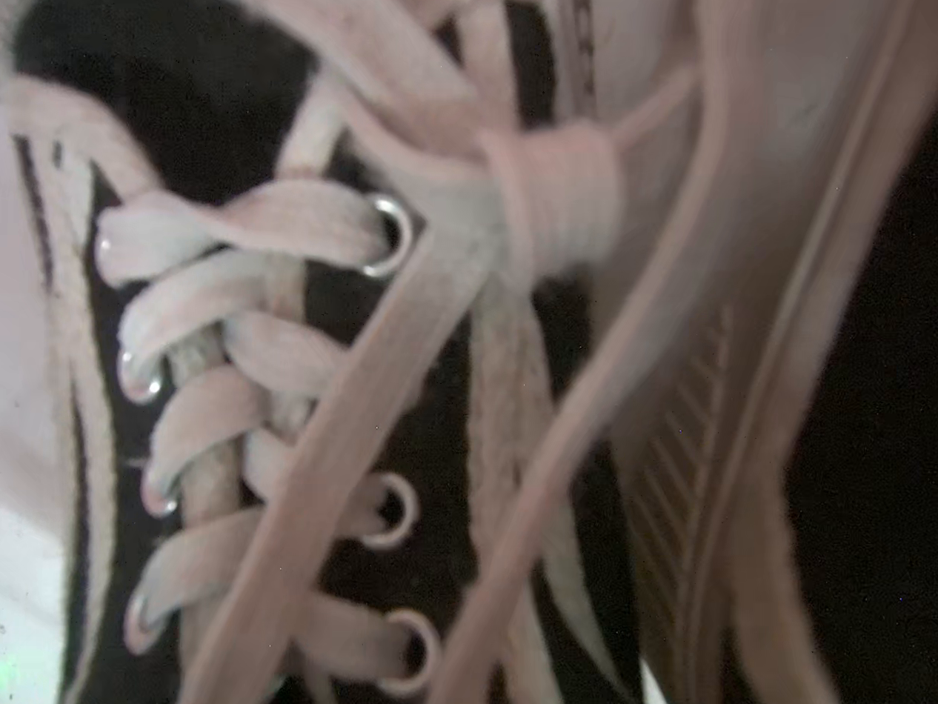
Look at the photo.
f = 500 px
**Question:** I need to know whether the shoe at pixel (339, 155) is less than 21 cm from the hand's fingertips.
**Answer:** Yes

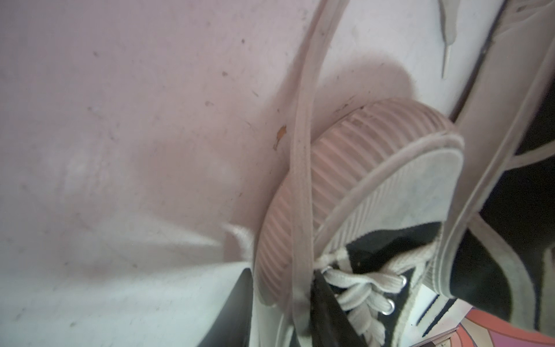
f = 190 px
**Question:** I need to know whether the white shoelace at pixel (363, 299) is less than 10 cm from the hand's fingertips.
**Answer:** Yes

